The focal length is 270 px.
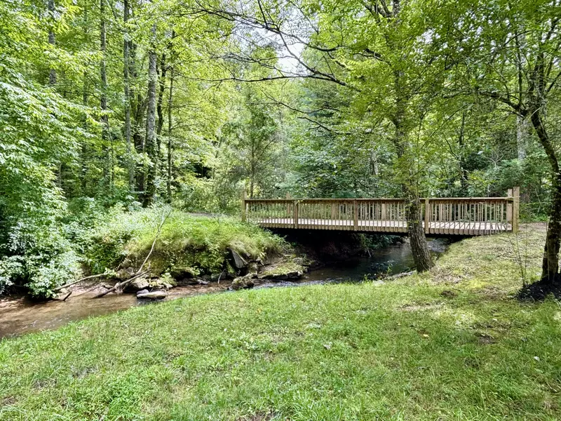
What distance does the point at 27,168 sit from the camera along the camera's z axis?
5.15 meters

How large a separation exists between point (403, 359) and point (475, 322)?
4.30ft

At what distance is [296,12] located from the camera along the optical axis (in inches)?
205

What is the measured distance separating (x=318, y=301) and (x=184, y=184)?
38.9 feet

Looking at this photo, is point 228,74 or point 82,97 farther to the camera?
point 82,97

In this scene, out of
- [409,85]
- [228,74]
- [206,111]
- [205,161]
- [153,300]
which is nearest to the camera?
[409,85]

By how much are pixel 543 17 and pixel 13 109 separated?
7329 millimetres

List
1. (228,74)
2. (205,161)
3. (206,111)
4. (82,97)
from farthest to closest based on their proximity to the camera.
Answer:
(205,161)
(206,111)
(82,97)
(228,74)

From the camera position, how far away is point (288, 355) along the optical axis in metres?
2.71

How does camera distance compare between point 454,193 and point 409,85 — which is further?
point 454,193

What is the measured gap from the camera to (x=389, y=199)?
28.8 ft

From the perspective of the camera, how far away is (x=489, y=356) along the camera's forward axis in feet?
7.93

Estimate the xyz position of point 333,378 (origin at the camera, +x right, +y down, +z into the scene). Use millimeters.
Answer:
(440, 1396, 2275)

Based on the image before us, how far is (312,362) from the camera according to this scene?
2.54 metres

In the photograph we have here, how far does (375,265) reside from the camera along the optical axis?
966cm

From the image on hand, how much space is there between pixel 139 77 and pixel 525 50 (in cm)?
1159

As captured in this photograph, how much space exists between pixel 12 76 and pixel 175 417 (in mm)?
6335

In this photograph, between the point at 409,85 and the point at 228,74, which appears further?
the point at 228,74

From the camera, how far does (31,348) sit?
319 centimetres

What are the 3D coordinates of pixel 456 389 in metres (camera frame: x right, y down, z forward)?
(1.31, 1.34, 2.05)

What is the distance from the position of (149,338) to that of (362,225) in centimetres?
730

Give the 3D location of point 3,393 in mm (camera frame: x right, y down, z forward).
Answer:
(-2262, 1500, 2238)

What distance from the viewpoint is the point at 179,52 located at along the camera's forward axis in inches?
290
